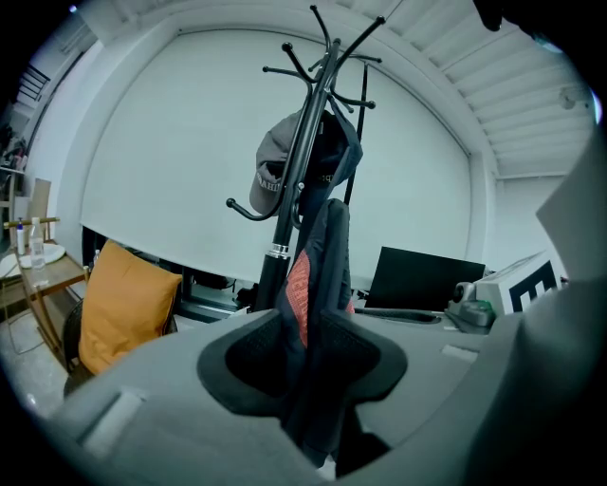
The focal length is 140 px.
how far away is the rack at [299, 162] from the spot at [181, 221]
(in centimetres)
60.9 cm or so.
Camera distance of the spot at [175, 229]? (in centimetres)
About 51.8 cm from the camera.
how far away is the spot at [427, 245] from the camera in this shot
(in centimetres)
The camera is 85.7 cm from the spot at [427, 245].
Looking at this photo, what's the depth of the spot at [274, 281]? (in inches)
Close to 10.0 in.
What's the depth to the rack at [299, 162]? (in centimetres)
Somewhere near 23.9 cm.
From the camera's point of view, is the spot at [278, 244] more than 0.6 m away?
no
